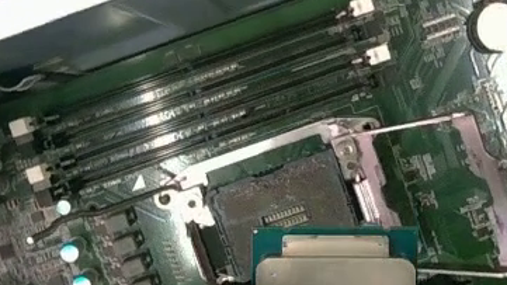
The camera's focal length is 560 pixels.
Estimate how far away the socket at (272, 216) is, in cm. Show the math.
Actual size ≈ 6.0 cm
Opposite edges: (220, 236), (347, 188)
Size in the image = √((347 − 220)² + (236 − 188)²) = 136 px
Distance from the camera = focal length × actual size ÷ size in the image = 560 × 6.0 ÷ 136 = 24.7 cm
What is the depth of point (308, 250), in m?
0.146
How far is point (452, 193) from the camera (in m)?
0.246
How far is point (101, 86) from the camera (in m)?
0.243
